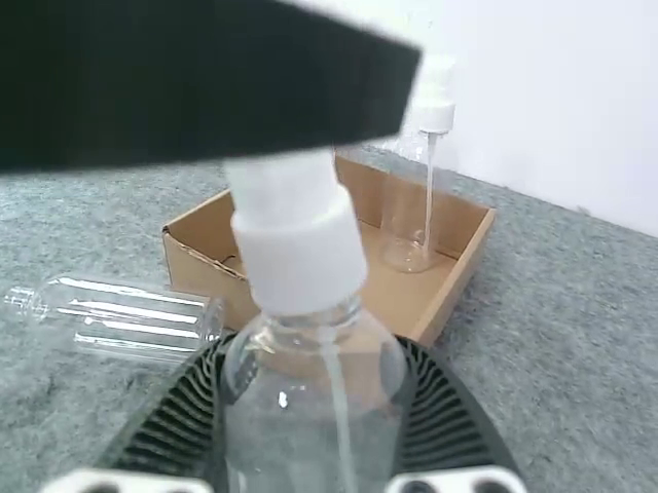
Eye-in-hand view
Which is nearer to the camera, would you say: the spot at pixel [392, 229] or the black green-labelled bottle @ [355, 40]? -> not found
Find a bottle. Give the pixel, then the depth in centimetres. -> [303, 350], 9.3 cm
